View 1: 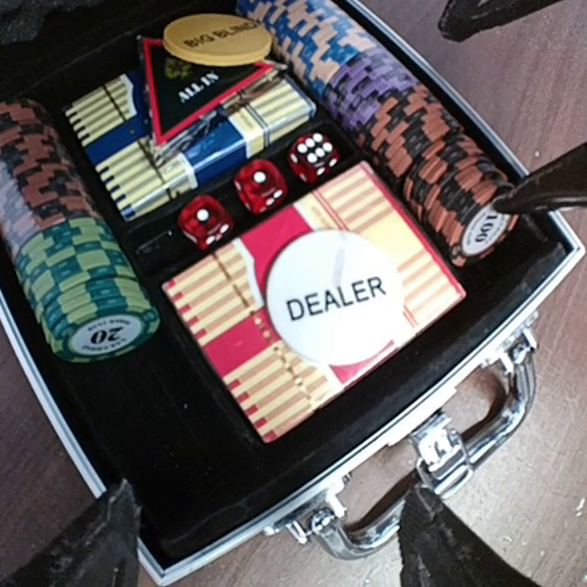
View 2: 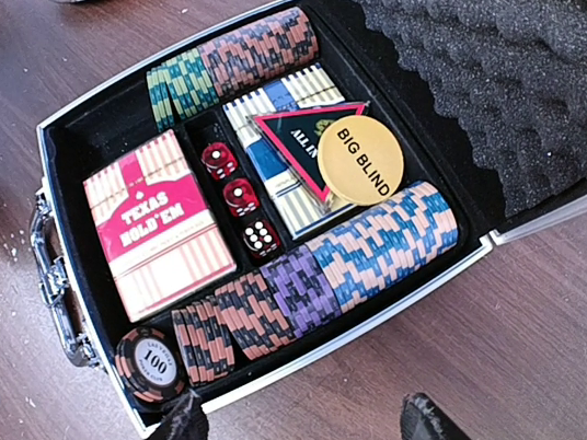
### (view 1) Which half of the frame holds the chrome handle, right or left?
right

